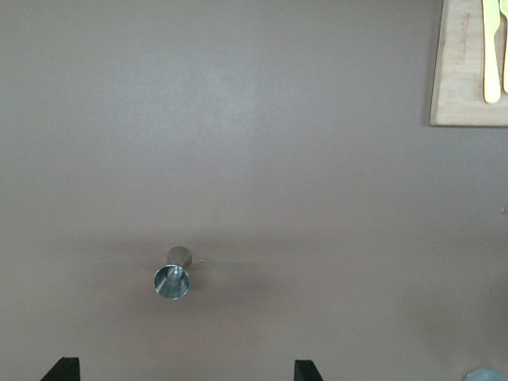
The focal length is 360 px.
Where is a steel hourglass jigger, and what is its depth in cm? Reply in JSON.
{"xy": [172, 280], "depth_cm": 48.9}
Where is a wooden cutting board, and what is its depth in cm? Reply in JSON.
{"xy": [458, 105], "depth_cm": 53.3}
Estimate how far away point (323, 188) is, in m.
0.57
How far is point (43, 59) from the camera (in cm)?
53.2
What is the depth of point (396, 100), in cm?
54.8
